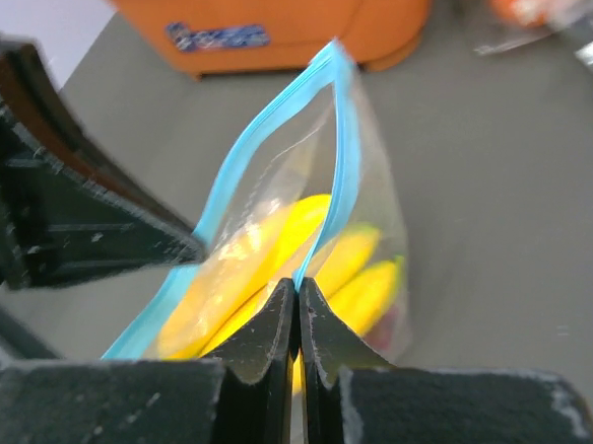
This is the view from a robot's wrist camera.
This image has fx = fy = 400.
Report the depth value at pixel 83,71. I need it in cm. 66.1cm
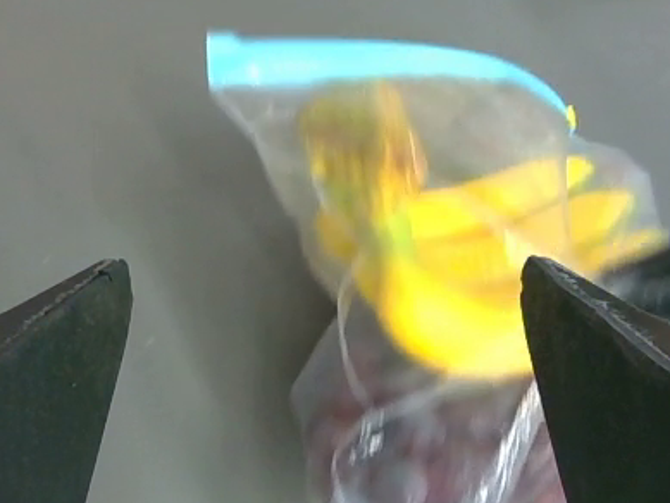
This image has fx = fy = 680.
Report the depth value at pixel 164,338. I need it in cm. 32.6cm
